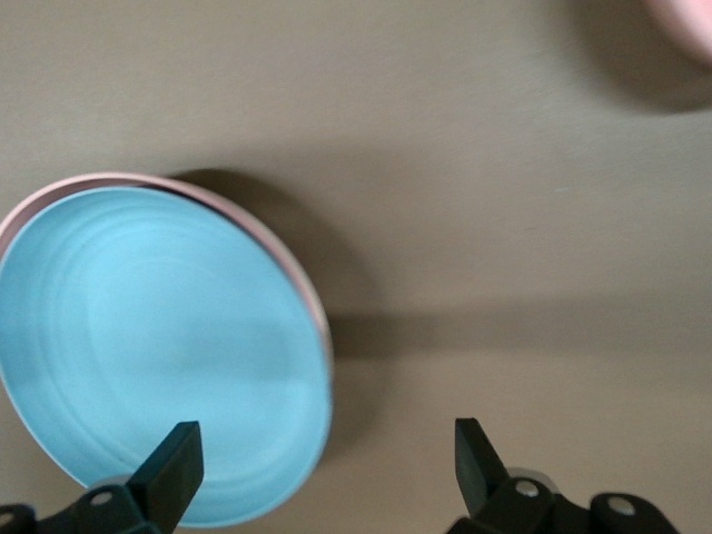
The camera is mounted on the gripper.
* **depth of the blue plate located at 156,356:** 24.4 centimetres
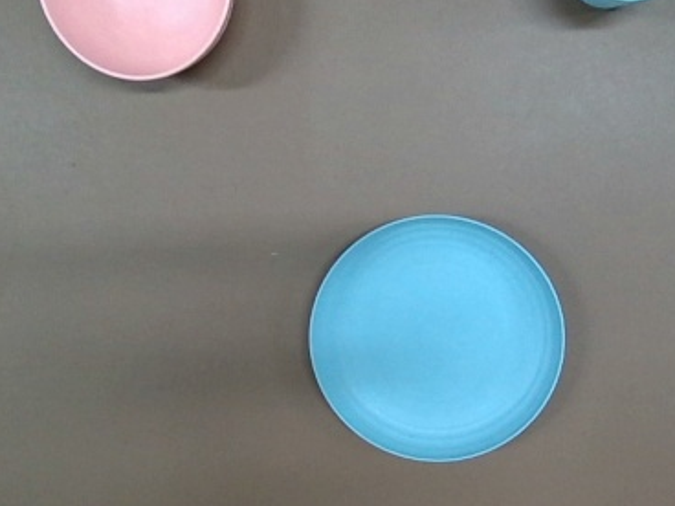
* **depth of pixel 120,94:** 58.1 centimetres
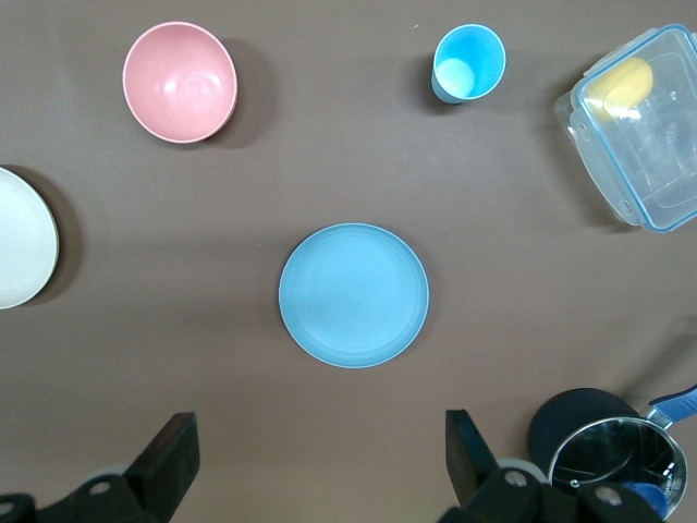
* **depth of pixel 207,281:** 58.2 centimetres
